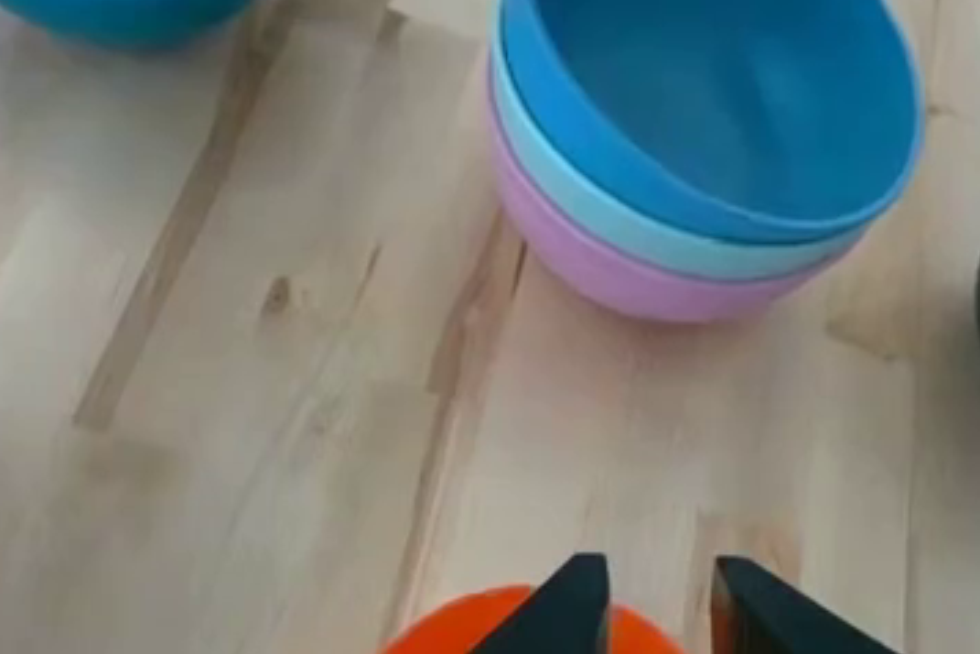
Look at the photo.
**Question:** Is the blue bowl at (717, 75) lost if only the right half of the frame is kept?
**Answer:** no

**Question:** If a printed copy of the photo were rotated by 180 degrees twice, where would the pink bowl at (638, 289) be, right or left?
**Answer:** right

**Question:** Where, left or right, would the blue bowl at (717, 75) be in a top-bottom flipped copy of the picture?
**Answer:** right

